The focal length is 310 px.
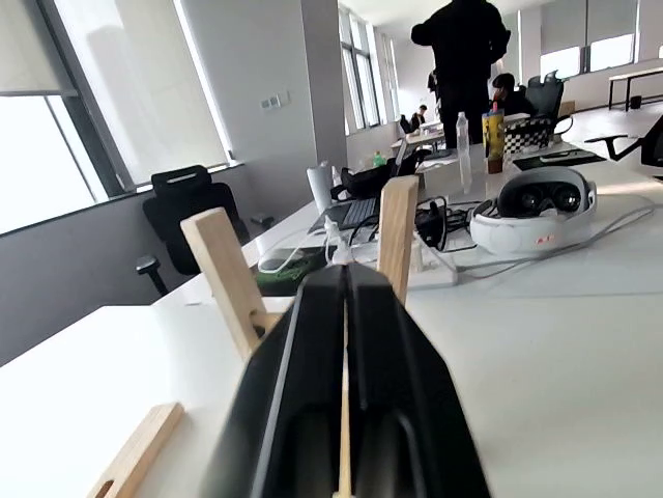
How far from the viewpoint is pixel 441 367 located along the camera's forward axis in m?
0.063

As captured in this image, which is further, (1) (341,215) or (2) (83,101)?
(2) (83,101)

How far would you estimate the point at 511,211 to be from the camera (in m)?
0.693

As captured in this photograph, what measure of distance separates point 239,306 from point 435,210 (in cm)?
61.2

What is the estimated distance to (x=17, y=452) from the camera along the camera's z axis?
386 millimetres

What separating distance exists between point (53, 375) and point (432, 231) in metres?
0.792

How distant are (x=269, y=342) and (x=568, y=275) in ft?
1.785

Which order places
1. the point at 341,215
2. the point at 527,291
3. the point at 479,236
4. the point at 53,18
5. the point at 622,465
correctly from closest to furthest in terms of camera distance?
the point at 622,465
the point at 527,291
the point at 479,236
the point at 341,215
the point at 53,18

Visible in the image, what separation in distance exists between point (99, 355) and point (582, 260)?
0.847 m

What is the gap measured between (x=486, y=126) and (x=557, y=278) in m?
1.035

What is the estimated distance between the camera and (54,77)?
1.618 metres

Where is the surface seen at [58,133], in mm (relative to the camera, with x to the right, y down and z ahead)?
(-1491, -688, 1664)

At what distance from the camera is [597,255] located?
50.2 centimetres

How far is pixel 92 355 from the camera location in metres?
0.583

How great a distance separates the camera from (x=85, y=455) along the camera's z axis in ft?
1.188

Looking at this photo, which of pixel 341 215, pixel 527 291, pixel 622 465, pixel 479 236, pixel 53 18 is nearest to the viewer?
pixel 622 465

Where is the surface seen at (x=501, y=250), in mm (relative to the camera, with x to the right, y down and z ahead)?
(286, -21, 551)

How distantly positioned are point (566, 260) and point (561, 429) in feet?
1.106

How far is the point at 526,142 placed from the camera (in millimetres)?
1377

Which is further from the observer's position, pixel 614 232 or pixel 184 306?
pixel 184 306

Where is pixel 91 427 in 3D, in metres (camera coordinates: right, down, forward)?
(-0.318, 0.213, 0.404)

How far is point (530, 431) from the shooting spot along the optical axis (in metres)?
0.272

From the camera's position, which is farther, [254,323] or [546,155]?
[546,155]
